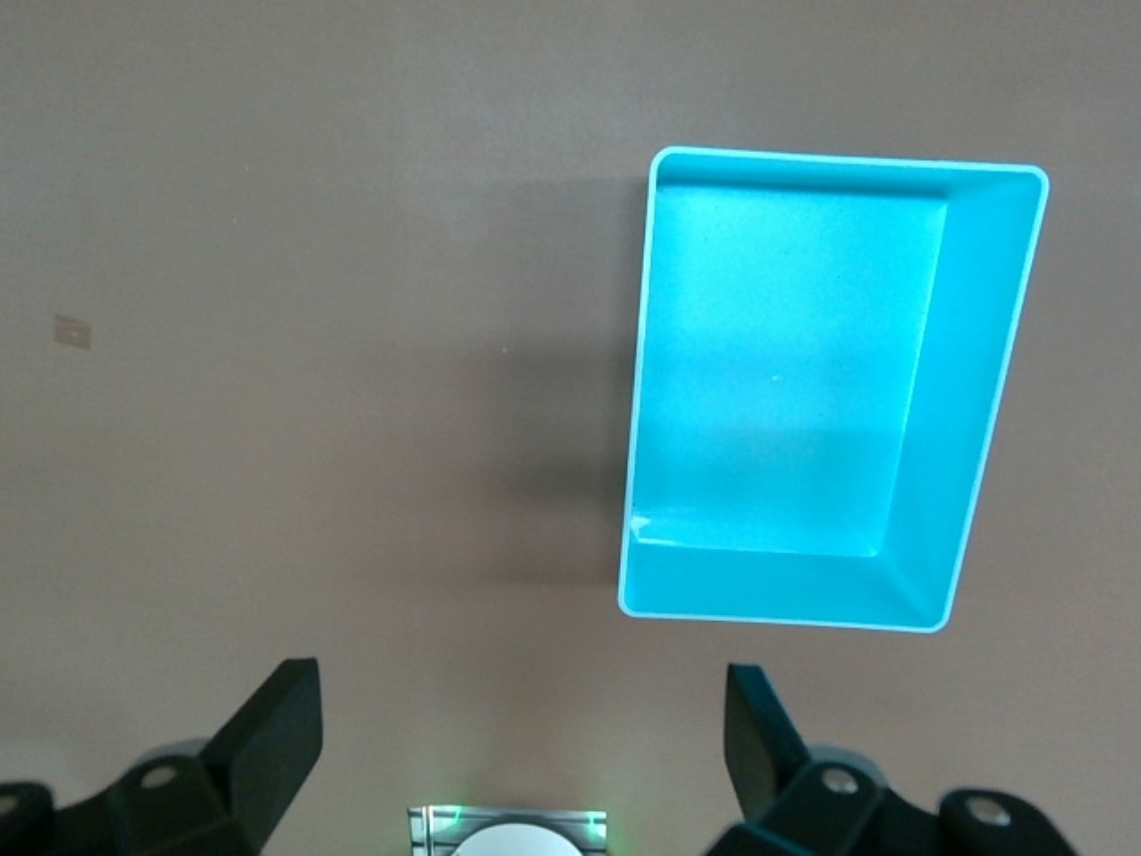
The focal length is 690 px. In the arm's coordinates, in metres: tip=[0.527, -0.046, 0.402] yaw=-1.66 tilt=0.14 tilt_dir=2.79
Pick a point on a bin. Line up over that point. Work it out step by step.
Bin: at (985, 411)
Where the gripper would land: (574, 377)
Gap right in the image ≈ 0.276 m
Gap up in the image ≈ -0.007 m
Image right, in the arm's axes = (cos(yaw), sin(yaw)) = (cos(-1.66), sin(-1.66)) = (-0.089, -0.996)
Image up, in the arm's axes = (-sin(yaw), cos(yaw)) = (0.996, -0.089)
Move = gap right * image right + gap up * image up = 0.276 * (-0.089, -0.996) + (-0.007) * (0.996, -0.089) = (-0.032, -0.274) m
Target = tip + move = (0.527, -0.046) + (-0.032, -0.274) = (0.495, -0.320) m
Length of the move = sqrt((-0.032)^2 + (-0.274)^2) = 0.276 m
Lined up before the move (within 0.02 m)? 0.276 >= 0.02, so no
